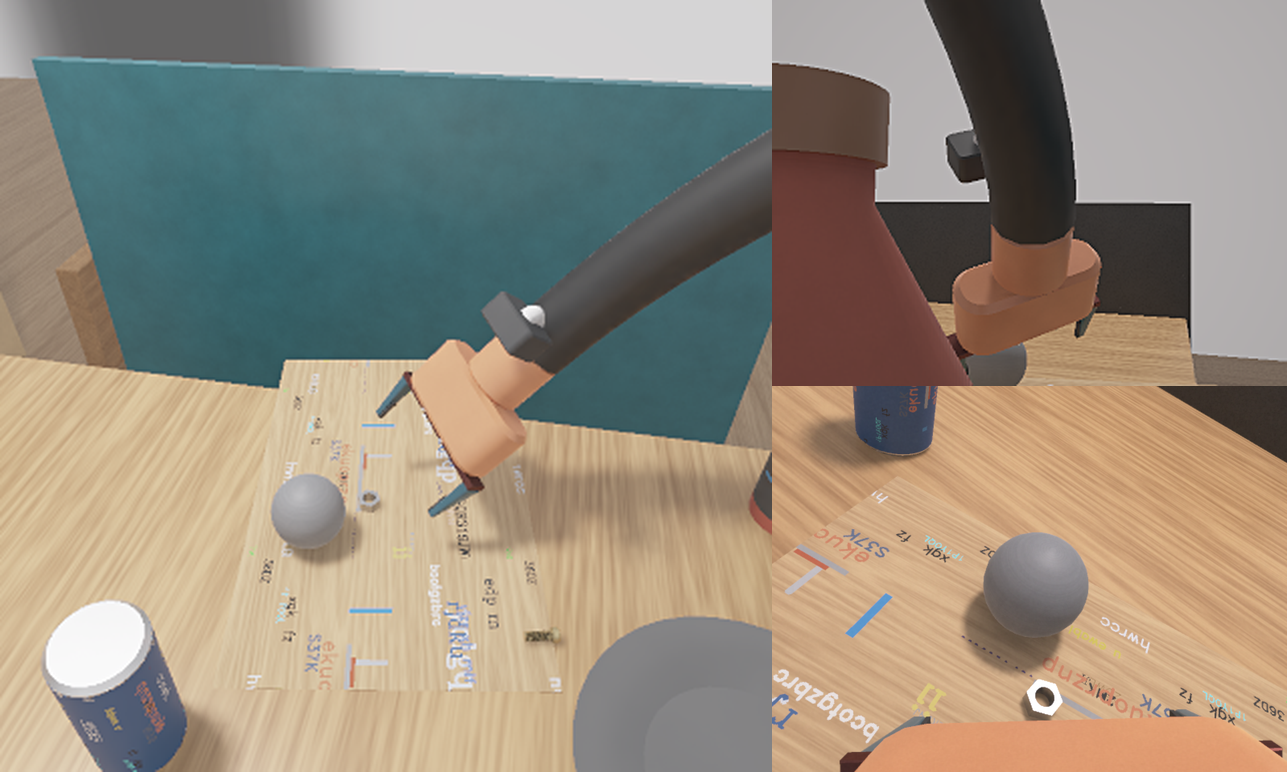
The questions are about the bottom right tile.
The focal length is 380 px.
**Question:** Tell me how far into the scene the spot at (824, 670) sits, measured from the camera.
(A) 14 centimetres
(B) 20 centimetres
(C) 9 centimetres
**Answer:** (B)

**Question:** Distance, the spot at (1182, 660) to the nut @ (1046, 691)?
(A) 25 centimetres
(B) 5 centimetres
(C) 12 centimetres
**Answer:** (C)

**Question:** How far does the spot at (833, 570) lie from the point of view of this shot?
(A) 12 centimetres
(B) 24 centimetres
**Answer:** (B)

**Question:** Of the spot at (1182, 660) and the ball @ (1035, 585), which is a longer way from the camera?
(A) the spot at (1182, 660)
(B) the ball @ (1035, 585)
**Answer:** (A)

